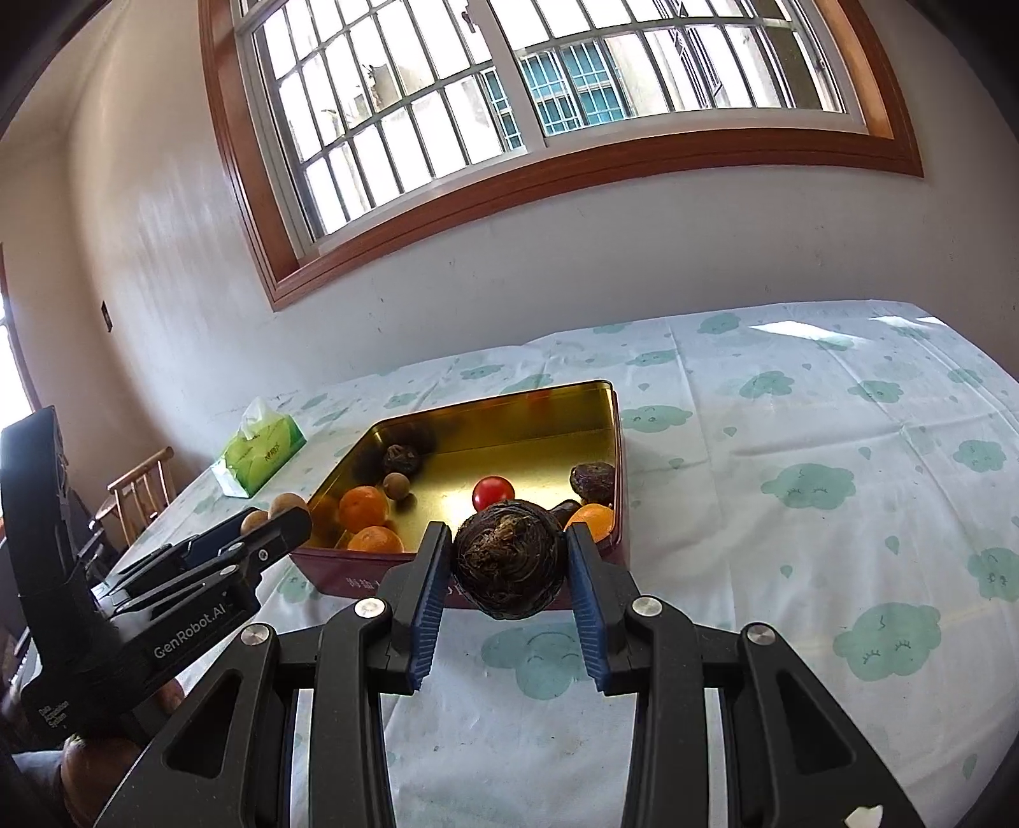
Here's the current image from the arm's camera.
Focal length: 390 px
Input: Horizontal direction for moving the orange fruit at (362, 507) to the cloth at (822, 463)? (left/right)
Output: right
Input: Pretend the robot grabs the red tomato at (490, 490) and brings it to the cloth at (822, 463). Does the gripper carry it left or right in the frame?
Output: right
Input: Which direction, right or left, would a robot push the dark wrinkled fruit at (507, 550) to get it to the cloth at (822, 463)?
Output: right
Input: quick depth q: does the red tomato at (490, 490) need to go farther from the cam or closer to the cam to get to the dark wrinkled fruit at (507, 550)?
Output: closer
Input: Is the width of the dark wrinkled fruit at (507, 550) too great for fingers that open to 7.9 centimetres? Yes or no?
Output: No.
